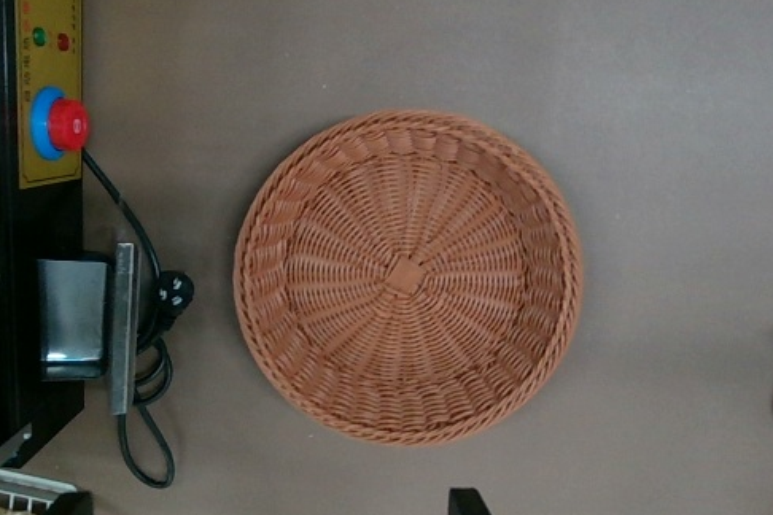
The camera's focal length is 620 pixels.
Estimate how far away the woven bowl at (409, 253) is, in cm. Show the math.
True size ≈ 28.9 cm
Edges: (234, 278), (581, 278)
Apparent size = 581 − 234 = 347 px
Distance = focal length × true size ÷ apparent size = 620 × 28.9 ÷ 347 = 51.6 cm
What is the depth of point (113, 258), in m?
0.538
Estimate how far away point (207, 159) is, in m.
0.556
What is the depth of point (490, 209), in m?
0.538
